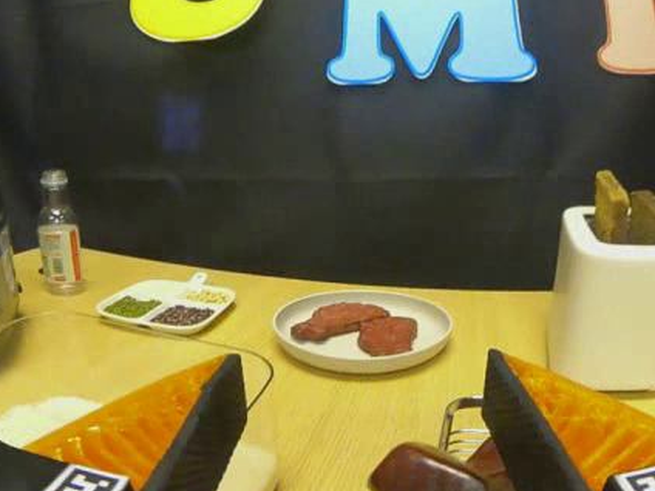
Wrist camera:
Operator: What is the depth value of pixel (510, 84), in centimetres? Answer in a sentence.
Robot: From the lens, pixel (510, 84) is about 71.1 centimetres away.
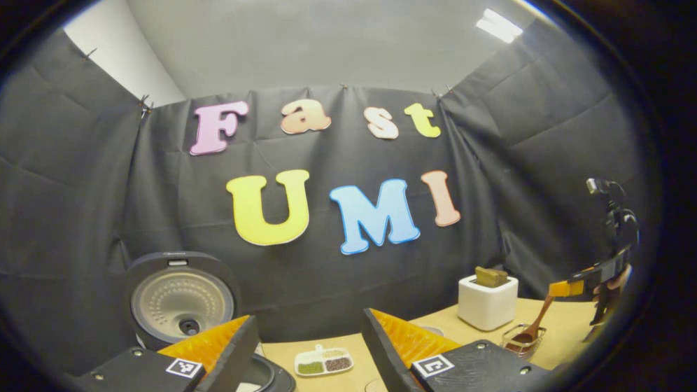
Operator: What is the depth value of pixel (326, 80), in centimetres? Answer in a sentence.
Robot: From the lens, pixel (326, 80) is about 249.3 centimetres away.
